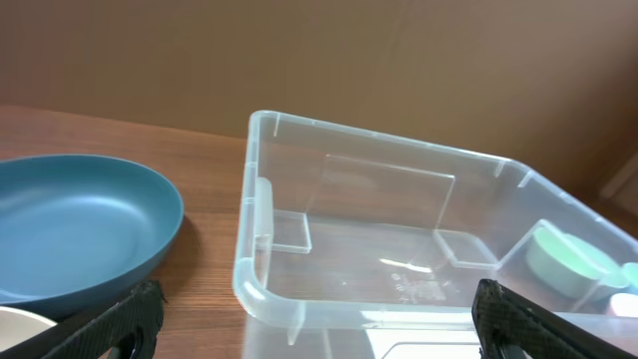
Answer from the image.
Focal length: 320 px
(1) Is point x=543, y=20 nearer to the camera than point x=351, y=243, or the other way round?
Solution: point x=351, y=243
(2) Depth estimate for point x=219, y=302, please.
Solution: 29.4 cm
(3) I'm trying to tell which is farther from the camera, point x=227, y=40 or point x=412, y=257.
Solution: point x=227, y=40
